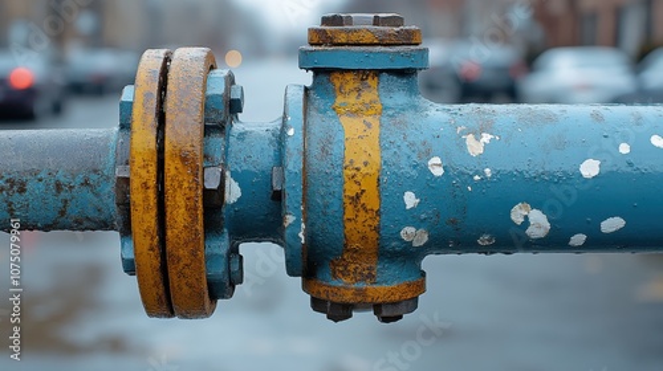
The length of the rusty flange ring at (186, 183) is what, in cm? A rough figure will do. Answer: 16 centimetres
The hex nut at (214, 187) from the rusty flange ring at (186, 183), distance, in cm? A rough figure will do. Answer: 2 centimetres
